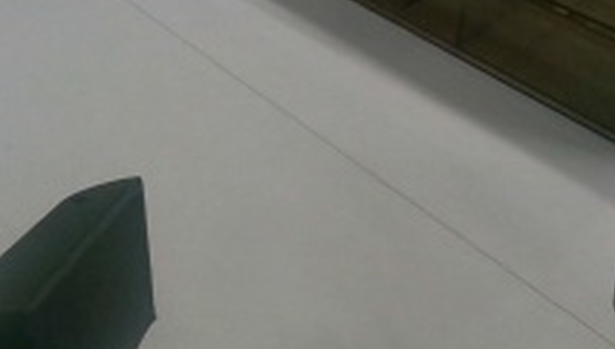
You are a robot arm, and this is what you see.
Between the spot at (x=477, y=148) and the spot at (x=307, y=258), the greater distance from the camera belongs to the spot at (x=477, y=148).
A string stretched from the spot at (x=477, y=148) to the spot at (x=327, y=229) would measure two inches.
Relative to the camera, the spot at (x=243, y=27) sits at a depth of ten inches.
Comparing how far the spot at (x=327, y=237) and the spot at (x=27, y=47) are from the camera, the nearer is the spot at (x=327, y=237).
